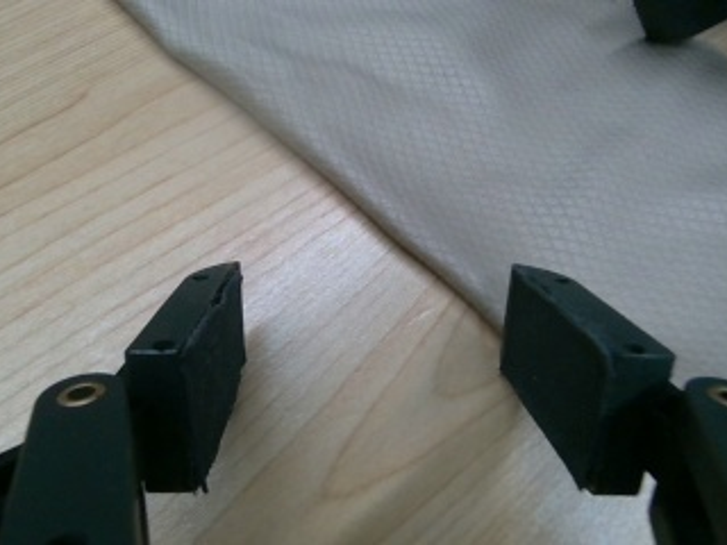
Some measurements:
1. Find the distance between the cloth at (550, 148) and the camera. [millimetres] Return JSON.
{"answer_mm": 139}
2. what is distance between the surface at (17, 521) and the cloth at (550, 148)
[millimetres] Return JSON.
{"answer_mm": 139}
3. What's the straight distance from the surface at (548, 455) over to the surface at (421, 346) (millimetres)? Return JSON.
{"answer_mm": 33}
